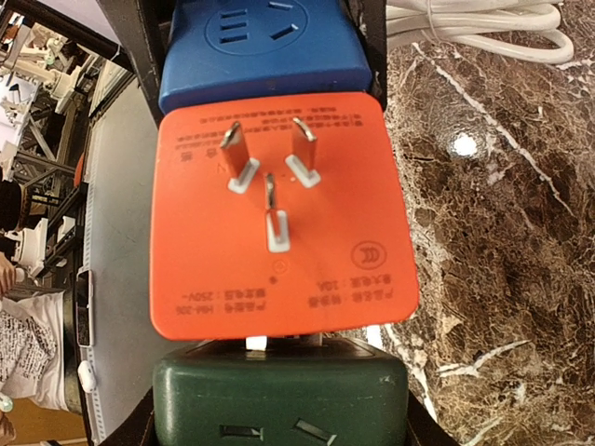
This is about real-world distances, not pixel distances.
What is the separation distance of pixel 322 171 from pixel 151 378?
0.43m

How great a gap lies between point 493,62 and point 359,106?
0.25 m

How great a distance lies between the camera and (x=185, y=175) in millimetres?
72

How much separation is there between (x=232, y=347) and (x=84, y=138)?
12.118ft

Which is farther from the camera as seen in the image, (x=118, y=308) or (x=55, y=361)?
(x=55, y=361)

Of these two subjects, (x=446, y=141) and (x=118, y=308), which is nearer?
(x=446, y=141)

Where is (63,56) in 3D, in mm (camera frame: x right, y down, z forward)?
(-2470, -1784, 2438)

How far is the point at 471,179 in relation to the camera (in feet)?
0.73

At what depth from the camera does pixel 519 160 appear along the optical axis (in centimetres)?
20.4

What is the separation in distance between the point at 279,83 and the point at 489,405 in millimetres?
245

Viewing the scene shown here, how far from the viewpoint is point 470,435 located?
0.585 ft

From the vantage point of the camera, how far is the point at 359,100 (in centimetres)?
7.8

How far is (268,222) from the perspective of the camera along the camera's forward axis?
0.221 feet

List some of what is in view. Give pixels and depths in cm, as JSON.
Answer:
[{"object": "red cube", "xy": [283, 219], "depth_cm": 6.8}, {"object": "green cube", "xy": [279, 401], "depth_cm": 5.5}]

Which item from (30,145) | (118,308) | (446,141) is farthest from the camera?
(30,145)

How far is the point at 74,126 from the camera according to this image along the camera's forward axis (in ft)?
10.11

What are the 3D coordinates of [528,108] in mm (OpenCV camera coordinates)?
(191, -94, 204)

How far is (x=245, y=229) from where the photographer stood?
6.8 centimetres
